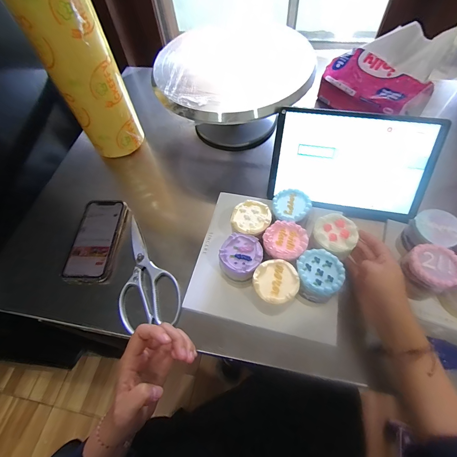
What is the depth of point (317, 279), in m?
0.333
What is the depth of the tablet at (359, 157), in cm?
43.6
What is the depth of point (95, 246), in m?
0.451
